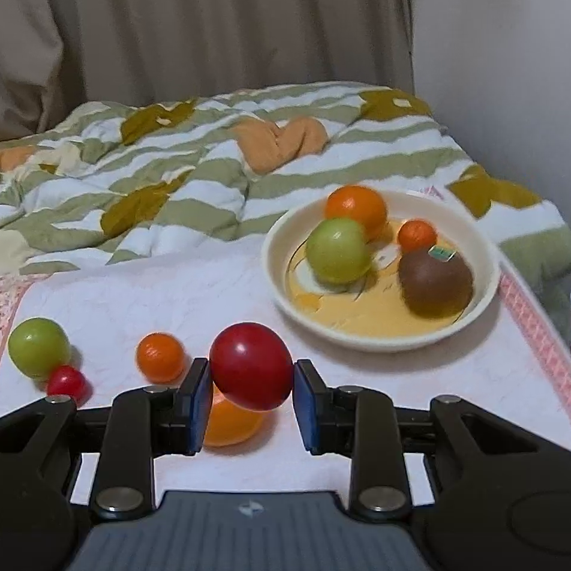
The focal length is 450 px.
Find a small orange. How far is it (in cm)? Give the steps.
Position in the image: (159, 356)
Opposite edges: (141, 375), (181, 343)
Apparent size = sqrt((181 - 141)^2 + (375 - 343)^2) = 51 px
True size: about 3.8 cm
Distance = focal length * true size / apparent size = 450 * 3.8 / 51 = 33.5 cm
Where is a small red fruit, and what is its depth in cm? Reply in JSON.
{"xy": [68, 381], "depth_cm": 31.2}
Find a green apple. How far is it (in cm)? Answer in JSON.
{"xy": [337, 249], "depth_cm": 34.8}
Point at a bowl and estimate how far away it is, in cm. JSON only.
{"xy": [384, 341], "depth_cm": 28.6}
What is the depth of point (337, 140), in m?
0.961
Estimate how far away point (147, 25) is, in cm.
127.7
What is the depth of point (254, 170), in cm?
91.2
